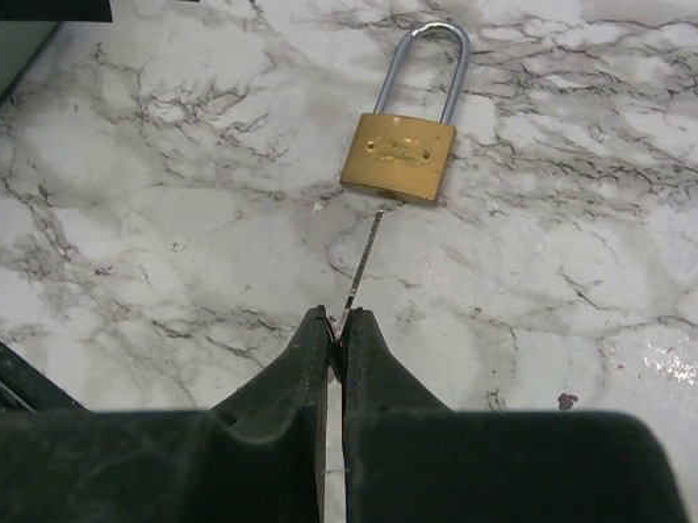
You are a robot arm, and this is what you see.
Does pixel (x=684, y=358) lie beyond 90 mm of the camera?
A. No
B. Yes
B
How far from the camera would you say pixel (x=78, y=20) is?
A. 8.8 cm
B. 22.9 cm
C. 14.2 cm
B
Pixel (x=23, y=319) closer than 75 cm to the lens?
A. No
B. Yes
B
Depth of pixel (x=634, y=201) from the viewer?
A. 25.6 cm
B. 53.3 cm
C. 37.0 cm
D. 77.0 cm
A
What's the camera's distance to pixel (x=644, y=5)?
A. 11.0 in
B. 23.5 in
A
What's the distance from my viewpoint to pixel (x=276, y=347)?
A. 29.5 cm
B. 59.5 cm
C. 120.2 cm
A
